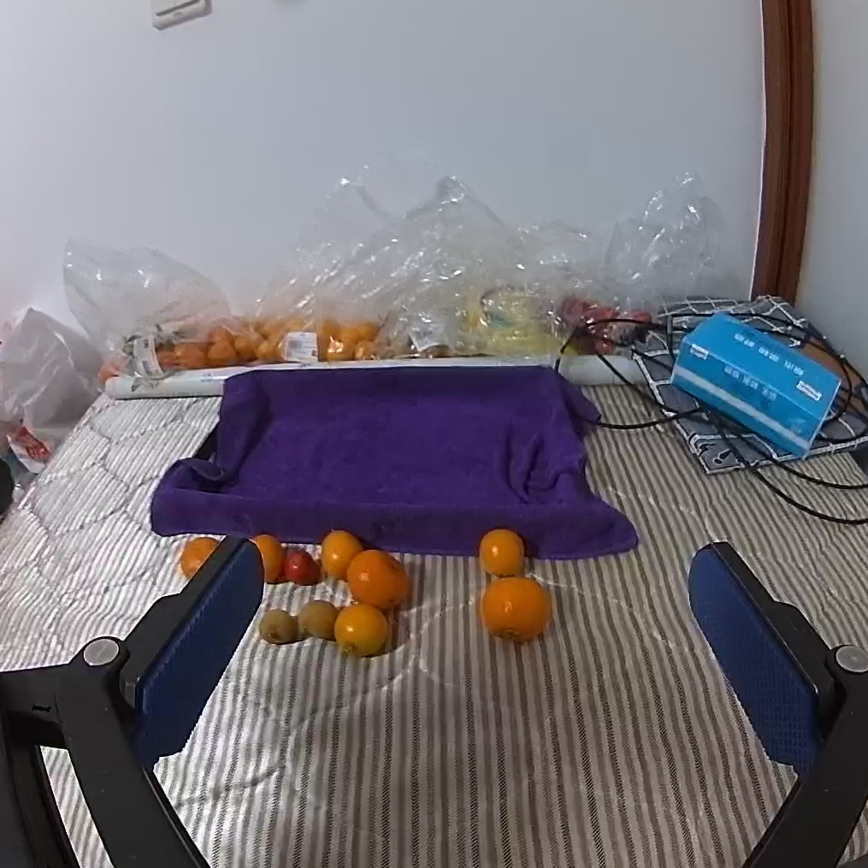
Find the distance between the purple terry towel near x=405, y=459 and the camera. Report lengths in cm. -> I'd say 46.9 centimetres.
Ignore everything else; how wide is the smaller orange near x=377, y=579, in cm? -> Around 4.2 centimetres, I'd say.
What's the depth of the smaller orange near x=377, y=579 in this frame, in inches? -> Depth: 12.7 inches.
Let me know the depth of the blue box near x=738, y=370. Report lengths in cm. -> The camera is 43.8 centimetres from the blue box near x=738, y=370.
